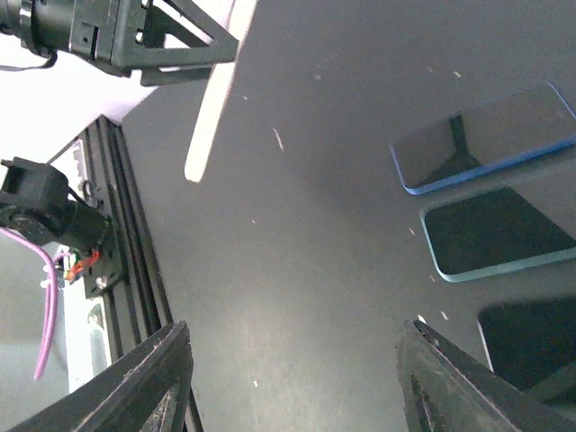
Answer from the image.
Input: For this image, determine the depth of point column 539, row 179. Use a full sentence.
Output: As far as I can tell, point column 539, row 179 is 28.3 centimeters from the camera.
Input: Checking: how far is point column 532, row 213 from my camera right now? Tell me briefly.
Output: The camera depth at point column 532, row 213 is 27.5 centimeters.
Input: For point column 319, row 379 and point column 350, row 79, whose distance to the camera is larger? Use a full sentence.
Output: In terms of distance to the camera, between point column 319, row 379 and point column 350, row 79 the larger belongs to point column 350, row 79.
Input: Camera distance of point column 557, row 95? Use a full sentence.
Output: As far as I can tell, point column 557, row 95 is 30.5 centimeters from the camera.
Input: How far is point column 532, row 213 located from point column 237, row 357? Use a full sentence.
Output: Taking depth into account, point column 532, row 213 and point column 237, row 357 are 29.2 centimeters apart.
Input: Depth to point column 255, row 375, please. Use a full sentence.
Output: The distance between the lens and point column 255, row 375 is 33.3 centimeters.
Input: Does point column 237, row 357 sit beyond the 77 centimeters mark from the camera?
Output: no
